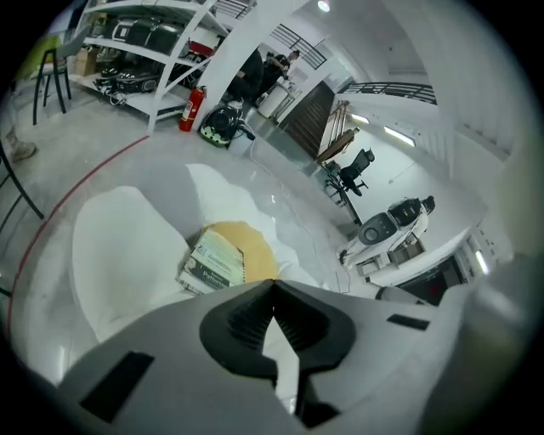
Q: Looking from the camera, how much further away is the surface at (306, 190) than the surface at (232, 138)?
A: 0.73 m
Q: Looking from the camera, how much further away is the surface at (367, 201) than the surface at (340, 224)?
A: 0.51 m
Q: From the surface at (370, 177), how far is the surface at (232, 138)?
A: 4.03 m
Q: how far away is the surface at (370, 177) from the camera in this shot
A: 3.28 m
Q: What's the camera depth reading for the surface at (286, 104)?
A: 2.65 m
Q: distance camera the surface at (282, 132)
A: 2.96 m
